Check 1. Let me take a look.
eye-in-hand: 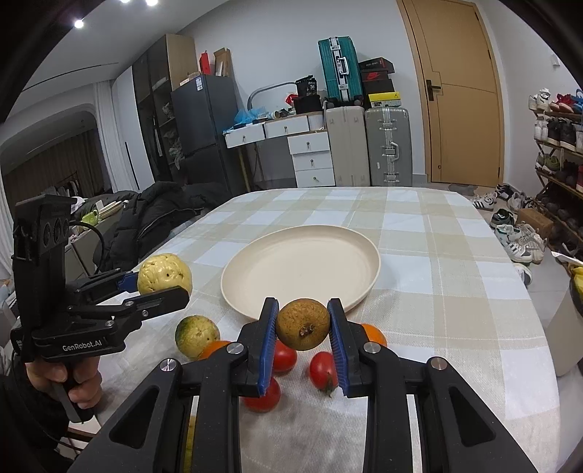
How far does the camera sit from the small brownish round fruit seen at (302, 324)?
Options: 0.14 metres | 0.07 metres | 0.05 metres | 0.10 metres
0.10 metres
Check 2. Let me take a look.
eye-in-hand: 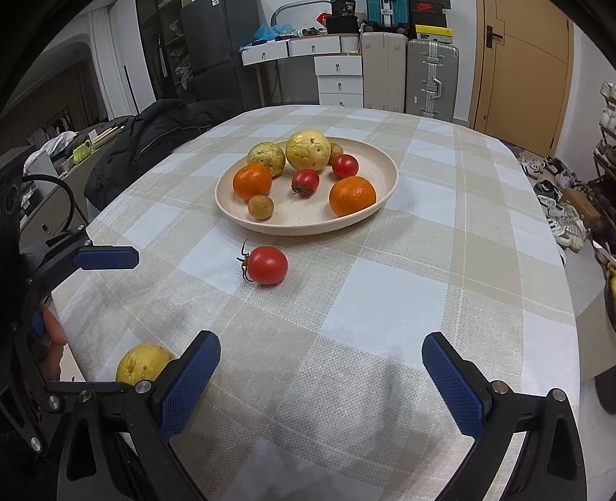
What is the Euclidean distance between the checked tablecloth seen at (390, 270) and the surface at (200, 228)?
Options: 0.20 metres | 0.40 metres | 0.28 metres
0.20 metres
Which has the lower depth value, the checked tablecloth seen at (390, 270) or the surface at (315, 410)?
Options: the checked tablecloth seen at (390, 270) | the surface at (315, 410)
the surface at (315, 410)
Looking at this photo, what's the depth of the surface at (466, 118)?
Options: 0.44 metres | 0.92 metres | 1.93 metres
1.93 metres
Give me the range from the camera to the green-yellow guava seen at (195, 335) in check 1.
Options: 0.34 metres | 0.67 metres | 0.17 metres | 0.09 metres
0.17 metres
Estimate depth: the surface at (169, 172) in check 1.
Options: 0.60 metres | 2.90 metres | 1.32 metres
2.90 metres
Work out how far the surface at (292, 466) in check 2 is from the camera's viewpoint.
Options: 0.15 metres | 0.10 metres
0.10 metres
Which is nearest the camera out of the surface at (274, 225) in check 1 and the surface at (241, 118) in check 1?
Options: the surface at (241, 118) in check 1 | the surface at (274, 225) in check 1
the surface at (274, 225) in check 1
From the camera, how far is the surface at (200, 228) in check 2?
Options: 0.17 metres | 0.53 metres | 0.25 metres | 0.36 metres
0.25 metres
